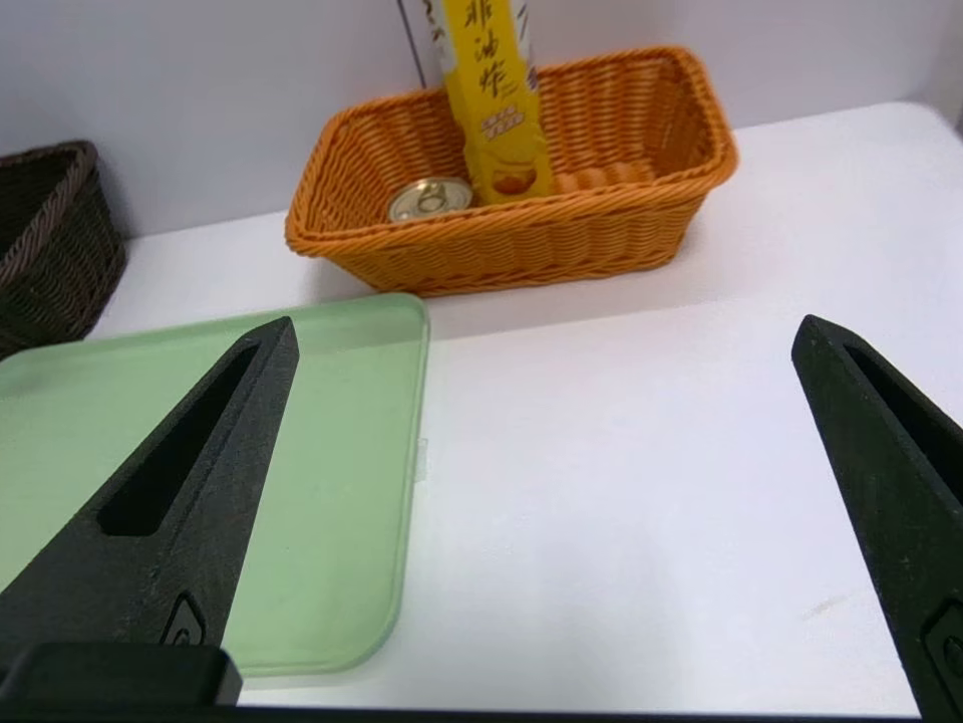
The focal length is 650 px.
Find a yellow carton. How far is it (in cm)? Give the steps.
Pixel: (469, 41)
Opposite edges: (451, 103), (536, 90)
Size in pixels = √((536 − 451)² + (103 − 90)²) = 86 px
Actual size ≈ 5.6 cm
Distance = focal length × actual size / size in pixels = 650 × 5.6 / 86 = 42.3 cm
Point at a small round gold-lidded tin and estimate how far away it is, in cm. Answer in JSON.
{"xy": [438, 194], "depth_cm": 52.1}
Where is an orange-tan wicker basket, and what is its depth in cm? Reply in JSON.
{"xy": [635, 124], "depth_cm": 51.9}
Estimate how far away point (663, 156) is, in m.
0.500
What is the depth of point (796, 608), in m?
0.291
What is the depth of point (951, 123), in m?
0.545
